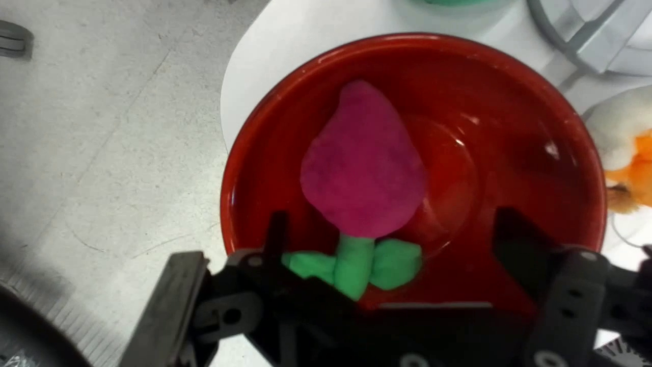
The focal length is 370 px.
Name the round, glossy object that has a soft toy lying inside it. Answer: A bowl
Can you tell how far the red bowl at 488,91 is from the camera (centimetres)? Round it. Number only. Answer: 15
In this picture, how far from the camera is the plushy at 362,168 (centimetres)? Round it. Number only. Answer: 19
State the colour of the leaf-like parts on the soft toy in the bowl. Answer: Green
Would the spot at 603,41 be more than 8.6cm from the camera in this shot? Answer: yes
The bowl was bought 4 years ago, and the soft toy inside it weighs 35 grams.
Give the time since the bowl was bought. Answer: 4 years
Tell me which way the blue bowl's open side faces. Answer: Up, but the bowl is red.
